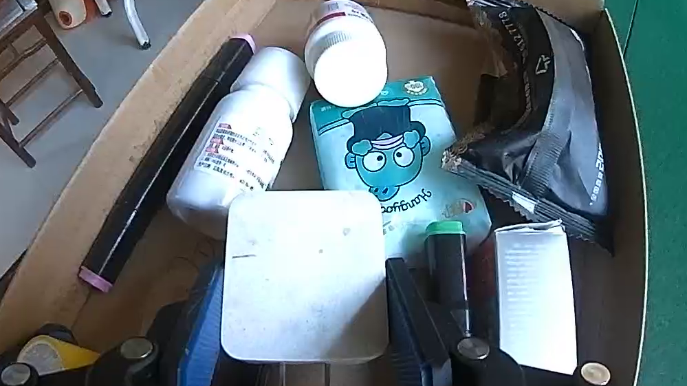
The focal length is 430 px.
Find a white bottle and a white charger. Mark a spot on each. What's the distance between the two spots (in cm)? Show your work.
White bottle: at (232, 140), depth ≈ 15.0 cm
White charger: at (304, 277), depth ≈ 10.8 cm
Difference in the image plane ≈ 4.6 cm
Depth difference = 15.0 - 10.8 = 4.2 cm
Total distance = sqrt(difference in the image plane^2 + depth difference^2) = sqrt(4.6^2 + 4.2^2) = 6.2 cm
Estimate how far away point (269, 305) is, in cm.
10.5
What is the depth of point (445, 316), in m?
0.09
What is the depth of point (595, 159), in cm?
12.6
